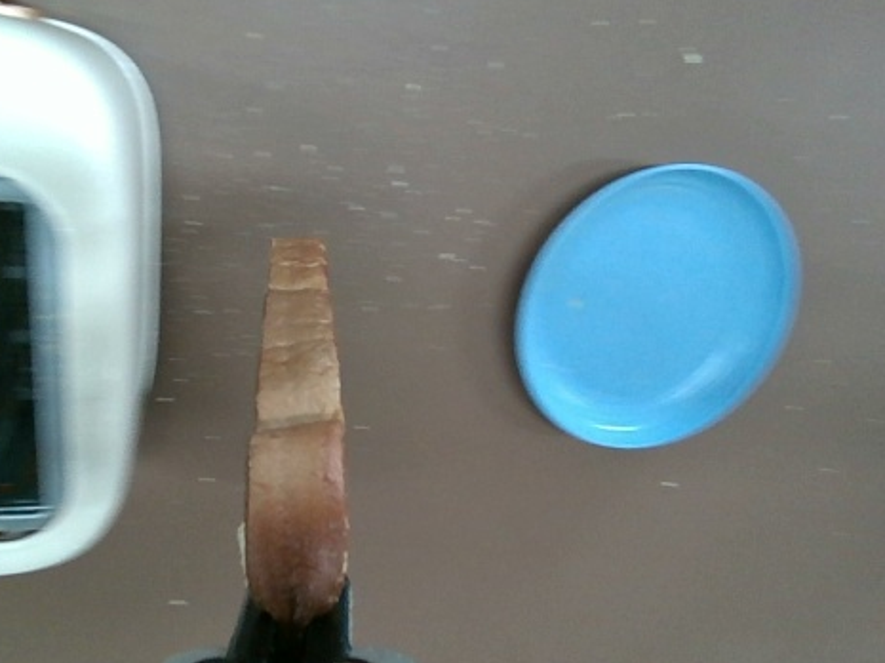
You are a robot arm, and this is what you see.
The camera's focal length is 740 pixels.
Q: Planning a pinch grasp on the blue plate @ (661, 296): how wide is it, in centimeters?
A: 19.9 centimeters.
